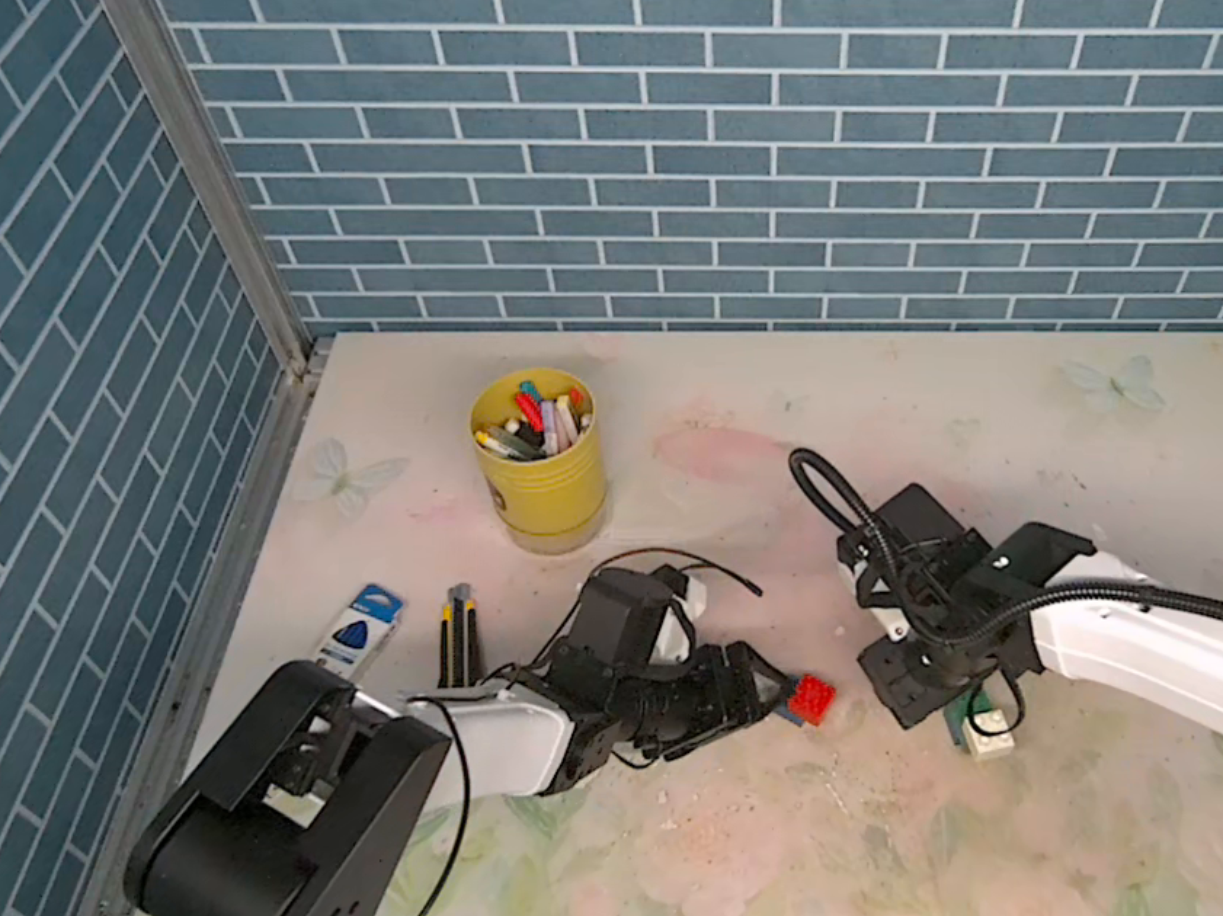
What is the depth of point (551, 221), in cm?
113.7
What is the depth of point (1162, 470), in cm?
113.3
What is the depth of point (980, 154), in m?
1.079
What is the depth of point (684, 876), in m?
0.858
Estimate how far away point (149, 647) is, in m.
0.986
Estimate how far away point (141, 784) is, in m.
0.951
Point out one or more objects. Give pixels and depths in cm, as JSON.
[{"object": "yellow pen cup", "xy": [538, 435], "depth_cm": 101.0}]
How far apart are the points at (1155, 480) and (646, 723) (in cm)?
62.2
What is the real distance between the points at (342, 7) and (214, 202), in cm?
27.3
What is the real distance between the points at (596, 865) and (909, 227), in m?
0.696
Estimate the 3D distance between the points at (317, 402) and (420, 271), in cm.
18.4
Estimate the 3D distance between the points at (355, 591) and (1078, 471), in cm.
73.2
